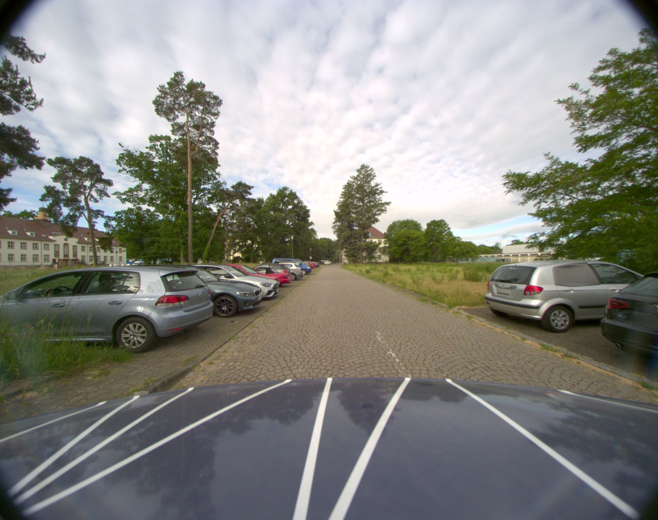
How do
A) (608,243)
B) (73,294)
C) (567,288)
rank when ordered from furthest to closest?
(608,243), (567,288), (73,294)

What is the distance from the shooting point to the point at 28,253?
73788 millimetres

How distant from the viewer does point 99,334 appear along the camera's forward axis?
3.78m

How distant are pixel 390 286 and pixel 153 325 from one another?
12820 millimetres

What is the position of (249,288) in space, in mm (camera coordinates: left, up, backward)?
(2678, -847, -7660)

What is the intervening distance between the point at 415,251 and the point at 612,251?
201 ft

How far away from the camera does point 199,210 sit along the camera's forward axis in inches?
1907

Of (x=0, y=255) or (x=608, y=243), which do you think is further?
(x=0, y=255)

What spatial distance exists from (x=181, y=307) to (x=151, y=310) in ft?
1.48

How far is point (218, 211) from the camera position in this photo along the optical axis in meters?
50.7

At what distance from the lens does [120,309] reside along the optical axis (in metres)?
3.88

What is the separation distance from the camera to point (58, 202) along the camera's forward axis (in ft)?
134

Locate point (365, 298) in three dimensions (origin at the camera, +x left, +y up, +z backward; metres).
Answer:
(-1.52, -1.57, -10.03)

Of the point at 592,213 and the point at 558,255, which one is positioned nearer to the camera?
the point at 592,213

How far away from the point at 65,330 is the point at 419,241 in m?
71.0

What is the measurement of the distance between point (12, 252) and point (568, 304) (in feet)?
395

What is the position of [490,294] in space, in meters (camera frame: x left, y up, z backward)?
(-4.20, -0.84, -6.07)

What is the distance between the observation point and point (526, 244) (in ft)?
32.8

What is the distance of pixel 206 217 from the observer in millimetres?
50690

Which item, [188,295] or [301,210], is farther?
[301,210]

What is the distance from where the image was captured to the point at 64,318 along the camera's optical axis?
375 cm

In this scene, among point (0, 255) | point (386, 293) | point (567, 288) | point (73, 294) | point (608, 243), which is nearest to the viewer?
point (73, 294)

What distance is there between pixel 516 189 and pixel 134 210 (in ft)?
261
